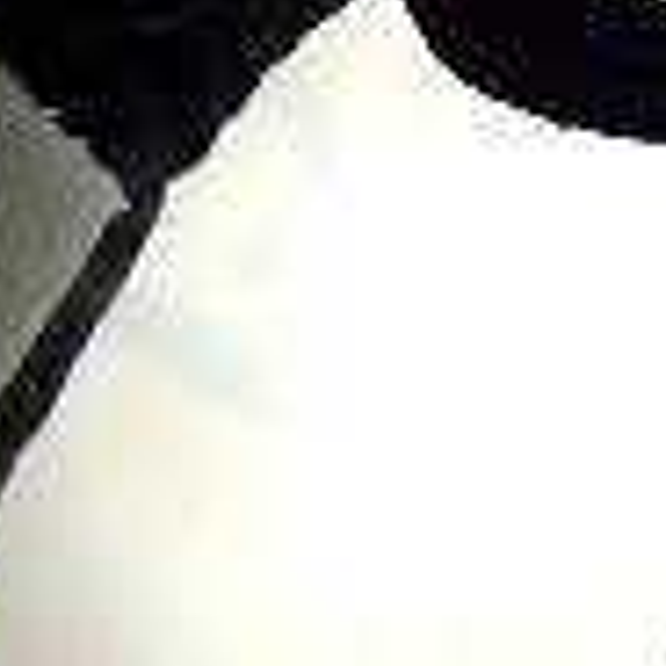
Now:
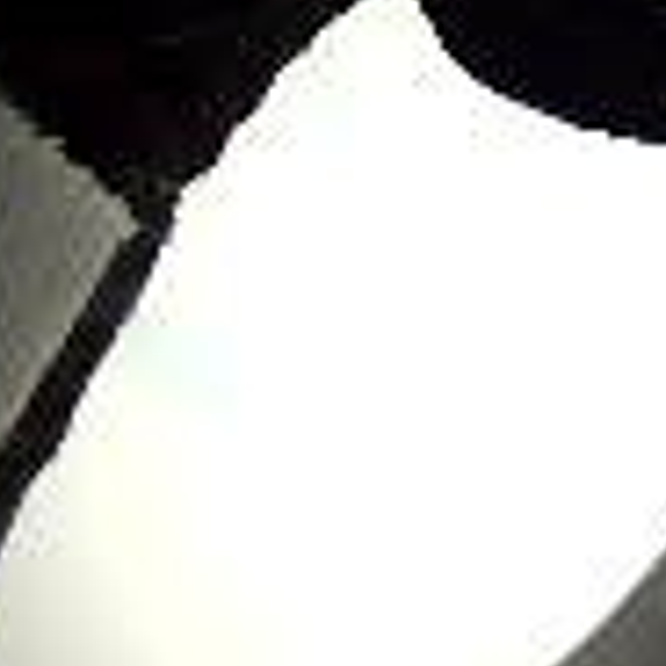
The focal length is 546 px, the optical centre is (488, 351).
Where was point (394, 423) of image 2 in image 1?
[599, 573]
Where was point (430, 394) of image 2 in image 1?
[620, 556]
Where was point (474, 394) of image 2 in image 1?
[641, 555]
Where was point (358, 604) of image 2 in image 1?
out of view
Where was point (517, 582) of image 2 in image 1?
[636, 661]
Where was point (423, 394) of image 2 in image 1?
[617, 557]
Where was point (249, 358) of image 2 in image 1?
[536, 540]
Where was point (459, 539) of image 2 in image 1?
[615, 637]
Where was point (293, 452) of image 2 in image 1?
[546, 592]
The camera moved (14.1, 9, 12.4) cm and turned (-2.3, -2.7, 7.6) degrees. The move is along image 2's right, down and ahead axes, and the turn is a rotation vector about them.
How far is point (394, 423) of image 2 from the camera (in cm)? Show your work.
Same point in image 1: (599, 573)
Lens distortion: too large to triangulate
Depth by eye ≈ 21.0 cm
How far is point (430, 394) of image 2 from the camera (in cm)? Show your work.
Same point in image 1: (620, 556)
Lens distortion: too large to triangulate
Depth by eye ≈ 21.5 cm
